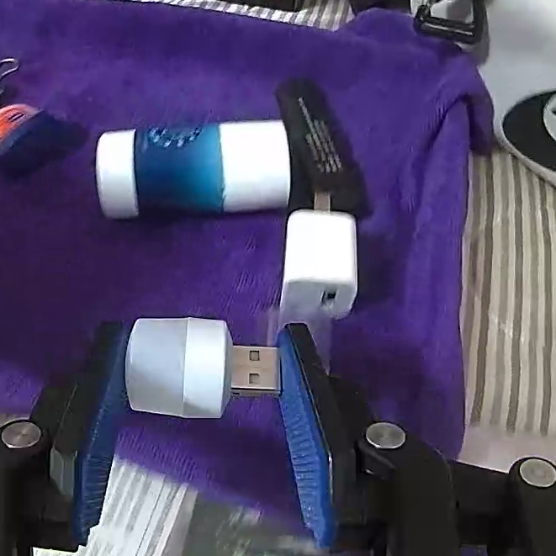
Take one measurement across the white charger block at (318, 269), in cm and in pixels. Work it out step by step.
Real span ≈ 2.6 cm
Edge pixels: (283, 267), (357, 273)
Span in the image = √((357 − 283)² + (273 − 267)²) = 74 px
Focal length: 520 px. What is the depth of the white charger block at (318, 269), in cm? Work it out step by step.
Depth = focal length × real span / span in the image = 520 × 2.6 / 74 = 18.3 cm
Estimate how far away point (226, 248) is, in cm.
21.0
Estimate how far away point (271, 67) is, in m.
0.258
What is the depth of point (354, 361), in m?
0.177
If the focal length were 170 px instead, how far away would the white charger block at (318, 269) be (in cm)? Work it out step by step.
Depth = focal length × real span / span in the image = 170 × 2.6 / 74 = 6.0 cm
